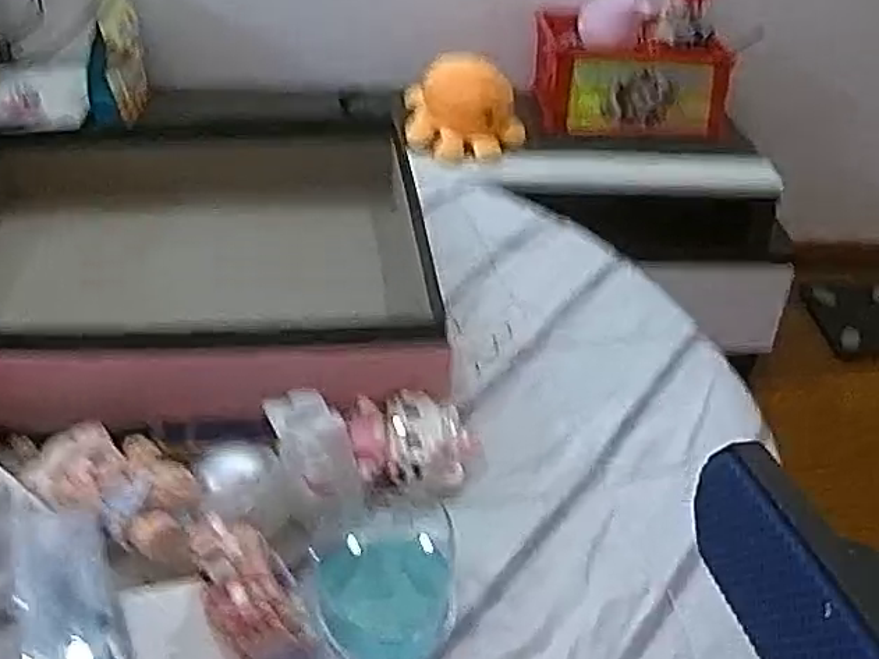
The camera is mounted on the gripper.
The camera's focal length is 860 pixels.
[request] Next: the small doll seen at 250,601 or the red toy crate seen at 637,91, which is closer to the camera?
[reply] I'd say the small doll.
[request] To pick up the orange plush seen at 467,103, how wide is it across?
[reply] Around 17 cm, I'd say.
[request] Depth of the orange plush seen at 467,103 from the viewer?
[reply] Close to 131 cm.
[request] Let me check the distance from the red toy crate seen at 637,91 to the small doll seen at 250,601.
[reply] approx 127 cm
